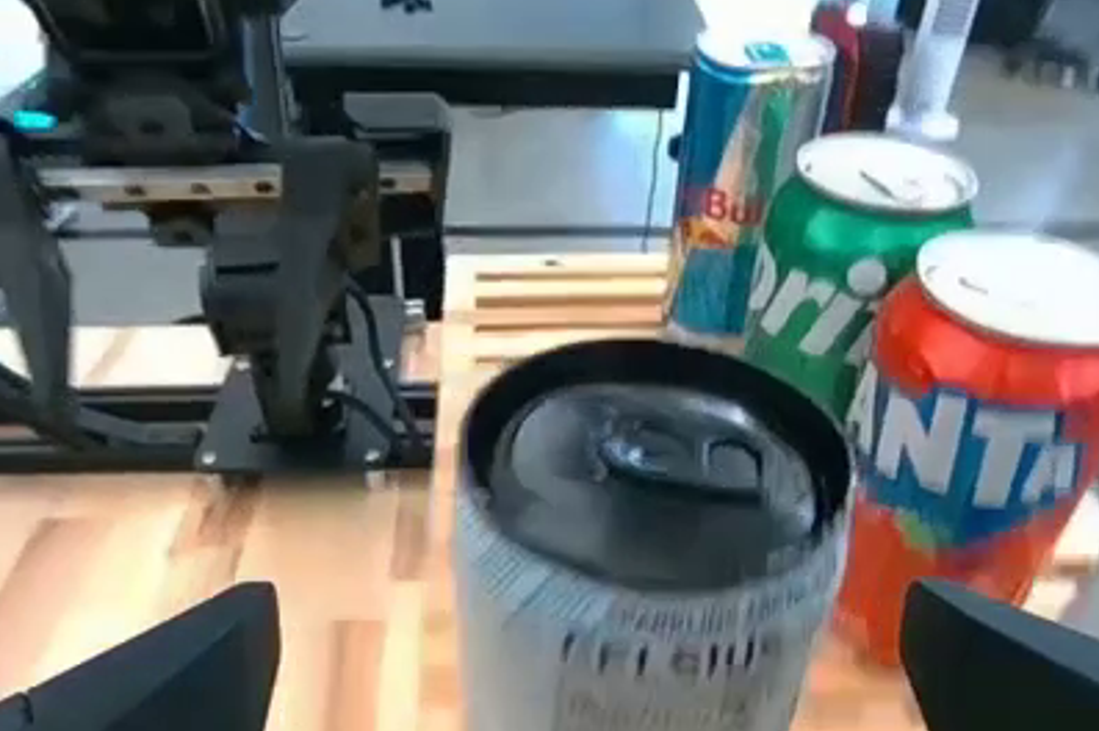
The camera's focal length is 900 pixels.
The longest visible dimension of the red fanta can @ (1006,369) is 13.0 cm.
The distance from the camera to the lid @ (1036,289) is 22.1 cm.
In this photo, of the red fanta can @ (1006,369) and the green sprite can @ (876,192), the more distant one is the green sprite can.
Measured point to point, the lid @ (1036,289) and the red fanta can @ (1006,369) are 2.8 cm apart.
